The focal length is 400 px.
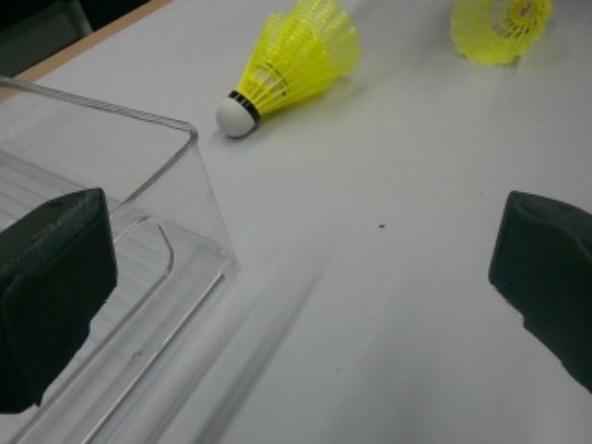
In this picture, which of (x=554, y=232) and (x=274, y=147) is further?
(x=274, y=147)

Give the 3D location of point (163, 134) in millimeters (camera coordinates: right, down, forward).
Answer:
(-54, -36, 161)

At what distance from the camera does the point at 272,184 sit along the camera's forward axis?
0.239 m

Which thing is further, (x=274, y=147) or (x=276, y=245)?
(x=274, y=147)

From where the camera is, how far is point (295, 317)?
175mm

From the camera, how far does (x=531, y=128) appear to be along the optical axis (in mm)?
248

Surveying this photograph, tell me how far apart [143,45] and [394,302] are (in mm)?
402

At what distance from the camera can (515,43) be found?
0.960ft

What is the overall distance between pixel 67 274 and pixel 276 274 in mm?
127

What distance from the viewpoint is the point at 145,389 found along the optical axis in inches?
6.22

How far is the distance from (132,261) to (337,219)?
0.362 ft

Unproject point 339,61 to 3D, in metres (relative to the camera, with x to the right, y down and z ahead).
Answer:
(0.030, -0.112, 0.283)

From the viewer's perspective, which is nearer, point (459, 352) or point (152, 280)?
point (459, 352)

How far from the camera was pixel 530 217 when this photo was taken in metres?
0.075

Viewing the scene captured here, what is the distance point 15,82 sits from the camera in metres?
0.203

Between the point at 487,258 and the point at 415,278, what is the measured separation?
0.034 meters

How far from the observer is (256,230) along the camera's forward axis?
0.214 m
